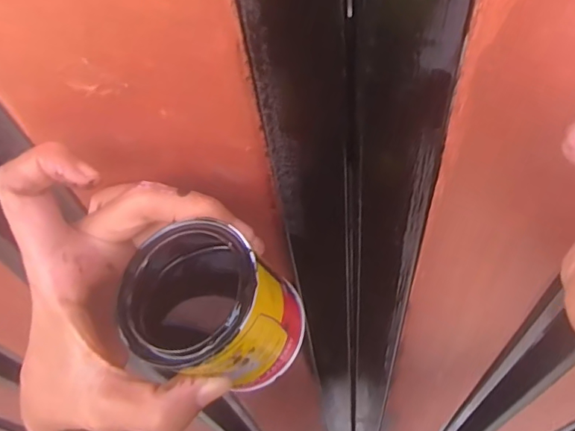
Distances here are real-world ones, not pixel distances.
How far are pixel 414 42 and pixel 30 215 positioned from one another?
154mm

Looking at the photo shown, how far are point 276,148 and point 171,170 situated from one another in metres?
0.052

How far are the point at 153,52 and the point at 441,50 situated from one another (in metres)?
0.097

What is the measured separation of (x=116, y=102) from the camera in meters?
0.188

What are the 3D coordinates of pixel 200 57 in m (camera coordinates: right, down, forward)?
(-0.030, -0.055, 0.171)

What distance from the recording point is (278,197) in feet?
0.779

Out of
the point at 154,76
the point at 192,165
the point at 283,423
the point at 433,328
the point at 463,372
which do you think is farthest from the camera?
the point at 283,423

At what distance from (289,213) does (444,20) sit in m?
0.123

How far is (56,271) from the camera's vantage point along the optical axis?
0.194 m

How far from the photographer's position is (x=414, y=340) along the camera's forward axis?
398 mm

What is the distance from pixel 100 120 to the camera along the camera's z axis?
0.198 m

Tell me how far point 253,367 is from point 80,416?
2.78 inches

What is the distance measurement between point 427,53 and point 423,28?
0.010m

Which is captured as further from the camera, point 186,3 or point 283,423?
point 283,423

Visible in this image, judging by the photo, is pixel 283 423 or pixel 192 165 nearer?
pixel 192 165

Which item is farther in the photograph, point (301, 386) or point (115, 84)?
point (301, 386)

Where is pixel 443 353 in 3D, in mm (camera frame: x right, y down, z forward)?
(136, 121, 423)

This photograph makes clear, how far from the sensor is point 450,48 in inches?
6.33

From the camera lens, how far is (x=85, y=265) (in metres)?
0.204

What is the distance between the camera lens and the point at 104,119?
0.198 m

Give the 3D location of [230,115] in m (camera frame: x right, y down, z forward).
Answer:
(-0.023, -0.039, 0.194)

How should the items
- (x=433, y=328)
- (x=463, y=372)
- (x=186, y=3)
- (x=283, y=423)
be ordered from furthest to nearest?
(x=283, y=423) > (x=463, y=372) > (x=433, y=328) > (x=186, y=3)

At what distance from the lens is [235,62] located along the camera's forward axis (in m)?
0.172
